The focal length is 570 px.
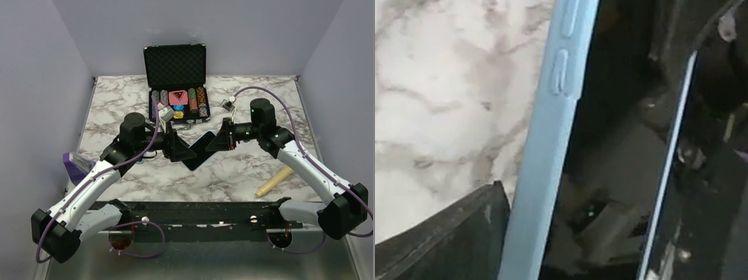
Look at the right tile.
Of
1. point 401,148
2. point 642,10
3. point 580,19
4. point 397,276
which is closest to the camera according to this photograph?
point 397,276

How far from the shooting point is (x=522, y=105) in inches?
18.30

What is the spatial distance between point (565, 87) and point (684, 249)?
390 mm

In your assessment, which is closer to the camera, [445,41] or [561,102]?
[561,102]

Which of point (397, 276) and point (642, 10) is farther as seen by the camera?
point (642, 10)

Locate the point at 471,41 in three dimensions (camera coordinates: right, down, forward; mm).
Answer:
(-68, -77, 461)

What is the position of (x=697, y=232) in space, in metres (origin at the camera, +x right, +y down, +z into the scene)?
(0.125, 0.085, 0.509)

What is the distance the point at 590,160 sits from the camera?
151 millimetres

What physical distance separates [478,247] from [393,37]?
32.5cm

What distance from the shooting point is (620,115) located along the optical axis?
158mm

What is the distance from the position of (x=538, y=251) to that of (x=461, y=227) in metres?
0.027

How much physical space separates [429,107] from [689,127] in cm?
24.1

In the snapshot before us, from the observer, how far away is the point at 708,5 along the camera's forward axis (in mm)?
177

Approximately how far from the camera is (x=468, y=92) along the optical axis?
44.5 cm

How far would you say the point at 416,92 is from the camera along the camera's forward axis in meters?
0.424

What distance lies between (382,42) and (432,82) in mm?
42

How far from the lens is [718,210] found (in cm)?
53.1

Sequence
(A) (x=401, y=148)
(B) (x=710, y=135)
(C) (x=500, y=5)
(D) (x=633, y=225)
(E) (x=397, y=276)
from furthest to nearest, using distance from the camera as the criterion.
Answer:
(B) (x=710, y=135) → (C) (x=500, y=5) → (A) (x=401, y=148) → (D) (x=633, y=225) → (E) (x=397, y=276)

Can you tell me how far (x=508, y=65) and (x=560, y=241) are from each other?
336 millimetres

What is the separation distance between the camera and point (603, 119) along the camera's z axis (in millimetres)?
151

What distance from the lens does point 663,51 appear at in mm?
164

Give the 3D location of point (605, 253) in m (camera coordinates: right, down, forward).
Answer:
(0.013, 0.034, 0.170)
